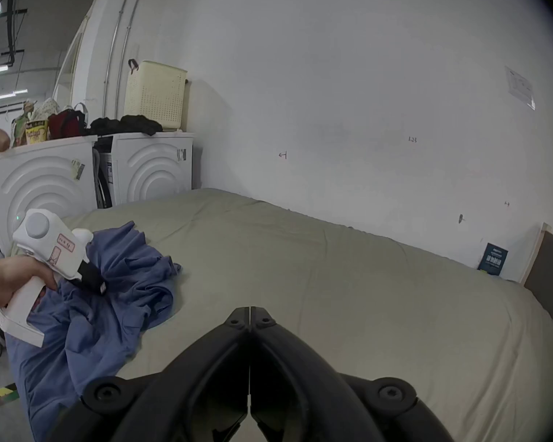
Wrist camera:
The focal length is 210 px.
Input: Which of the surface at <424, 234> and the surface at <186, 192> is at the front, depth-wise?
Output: the surface at <424, 234>
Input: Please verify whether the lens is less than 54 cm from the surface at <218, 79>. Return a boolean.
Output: false
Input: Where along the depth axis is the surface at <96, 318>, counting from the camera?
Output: 25.1 cm
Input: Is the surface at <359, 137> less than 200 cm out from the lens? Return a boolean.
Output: true
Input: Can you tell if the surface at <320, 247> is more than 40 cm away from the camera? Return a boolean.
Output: true
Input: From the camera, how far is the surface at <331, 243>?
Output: 74.0 cm
